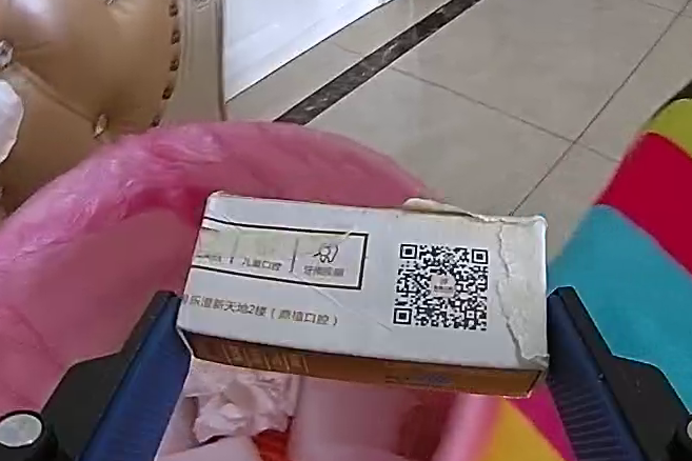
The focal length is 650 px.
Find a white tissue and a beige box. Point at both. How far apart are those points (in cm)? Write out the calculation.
White tissue: pixel (234, 400), depth ≈ 32.9 cm
Beige box: pixel (427, 295), depth ≈ 11.3 cm
Offset in the image plane ≈ 14.0 cm
Depth offset = 32.9 − 11.3 = 21.6 cm
Total distance = √(offset in the image plane² + depth offset²) = √(14.0² + 21.6²) = 25.7 cm
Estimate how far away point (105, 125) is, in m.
0.593
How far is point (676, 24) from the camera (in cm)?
188.2
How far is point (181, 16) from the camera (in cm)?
64.0
